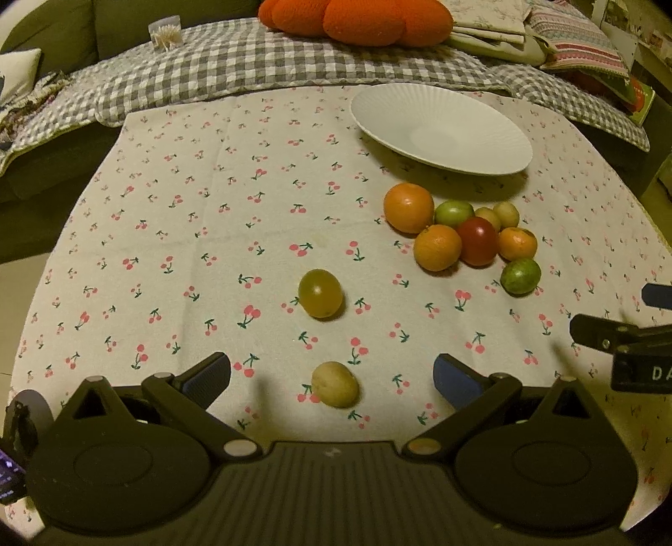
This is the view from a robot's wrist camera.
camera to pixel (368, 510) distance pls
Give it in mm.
Maybe 43 millimetres.

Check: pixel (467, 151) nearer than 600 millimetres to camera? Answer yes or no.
yes

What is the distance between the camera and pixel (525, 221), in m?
Roughly 0.262 metres from the viewpoint.

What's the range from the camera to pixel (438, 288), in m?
It's roughly 0.220 metres from the lens.

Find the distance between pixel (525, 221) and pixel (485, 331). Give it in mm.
About 140 millimetres.

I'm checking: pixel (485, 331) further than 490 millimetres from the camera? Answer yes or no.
no

